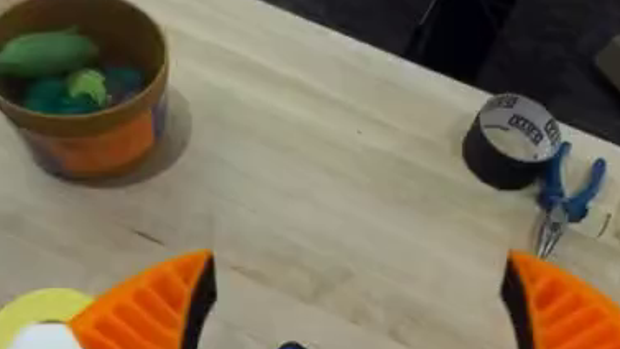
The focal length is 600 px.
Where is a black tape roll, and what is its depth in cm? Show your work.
Location: (508, 165)
Edge pixels: (485, 181), (534, 103)
Size in the image = √((534 − 485)² + (181 − 103)²) = 92 px
Real size ≈ 9.4 cm
Depth = focal length × real size ÷ size in the image = 600 × 9.4 ÷ 92 = 61.3 cm
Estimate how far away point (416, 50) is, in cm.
160.9
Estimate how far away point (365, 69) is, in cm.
64.6
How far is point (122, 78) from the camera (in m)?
0.535
